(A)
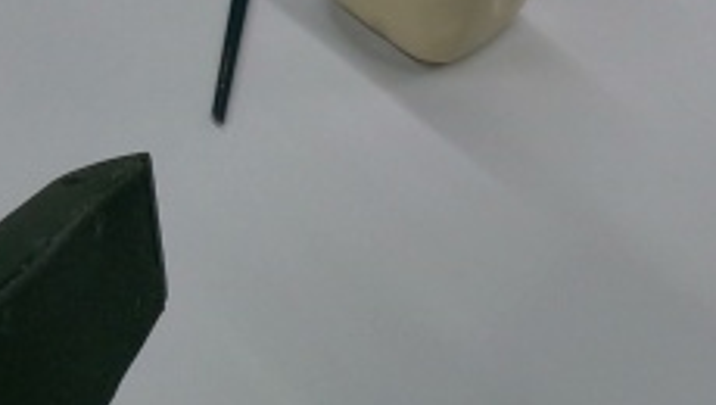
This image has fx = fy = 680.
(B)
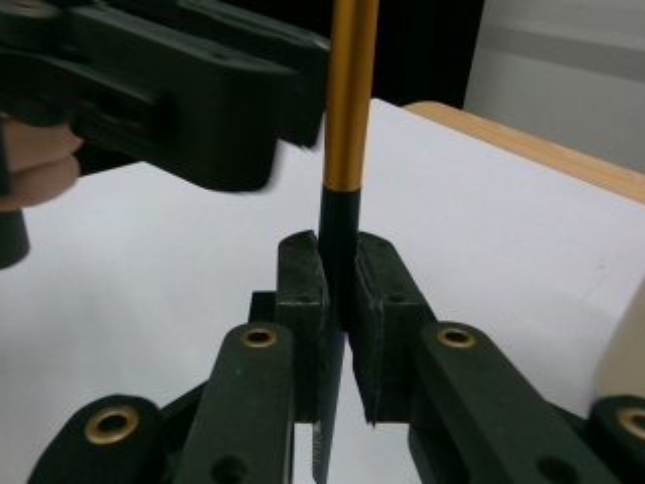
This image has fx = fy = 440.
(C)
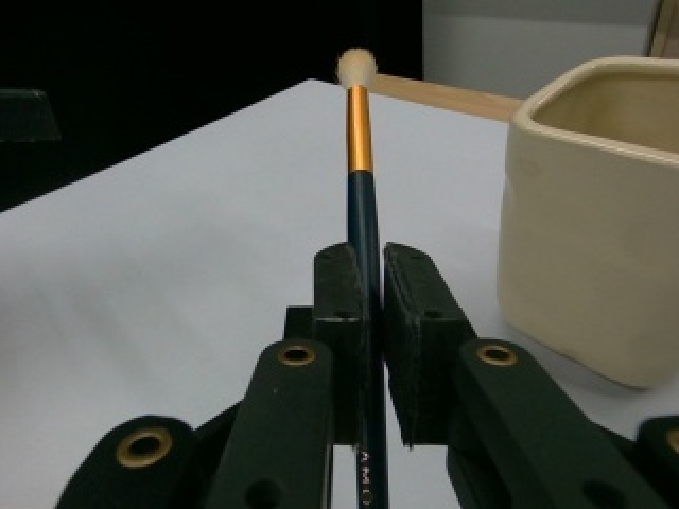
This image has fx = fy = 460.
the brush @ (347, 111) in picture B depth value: 8.0 cm
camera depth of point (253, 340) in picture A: 21.9 cm
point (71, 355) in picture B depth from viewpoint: 24.0 cm
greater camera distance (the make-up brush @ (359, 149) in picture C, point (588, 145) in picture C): point (588, 145) in picture C
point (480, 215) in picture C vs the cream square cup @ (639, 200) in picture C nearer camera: the cream square cup @ (639, 200) in picture C
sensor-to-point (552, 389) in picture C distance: 6.1 cm
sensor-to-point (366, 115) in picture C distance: 12.2 cm
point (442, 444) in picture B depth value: 6.9 cm
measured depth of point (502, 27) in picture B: 144.7 cm
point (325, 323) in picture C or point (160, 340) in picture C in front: point (325, 323) in picture C
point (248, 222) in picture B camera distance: 35.1 cm
